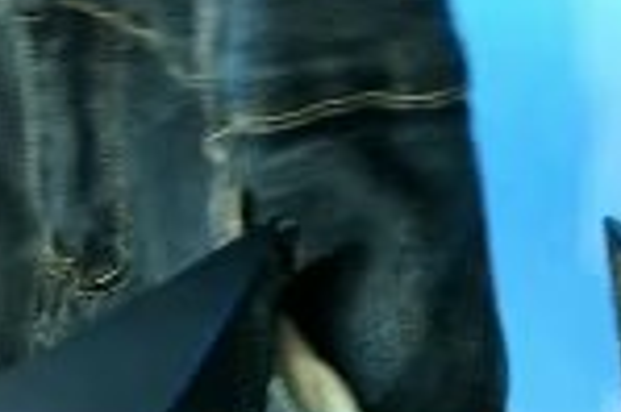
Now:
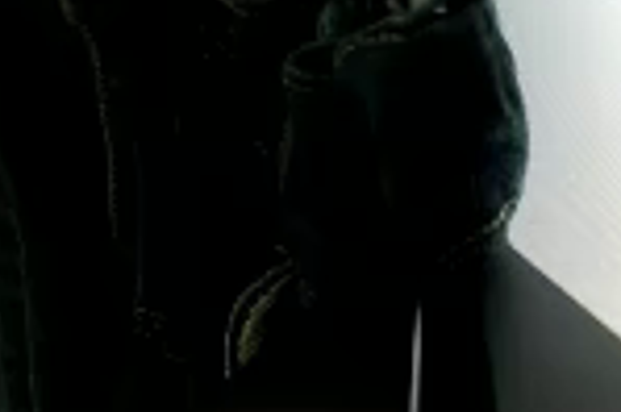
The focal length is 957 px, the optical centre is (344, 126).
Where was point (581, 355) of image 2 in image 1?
on the gripper
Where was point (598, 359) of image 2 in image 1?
on the gripper
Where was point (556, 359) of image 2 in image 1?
on the gripper
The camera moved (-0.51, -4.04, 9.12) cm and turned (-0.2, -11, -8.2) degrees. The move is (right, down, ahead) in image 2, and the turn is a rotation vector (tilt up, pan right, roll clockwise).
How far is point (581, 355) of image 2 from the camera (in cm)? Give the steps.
Same point in image 1: it moves with the camera, so can't triangulate
Estimated depth ≈ 11.1 cm
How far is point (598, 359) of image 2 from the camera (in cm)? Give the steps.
Same point in image 1: it moves with the camera, so can't triangulate
Estimated depth ≈ 11.0 cm
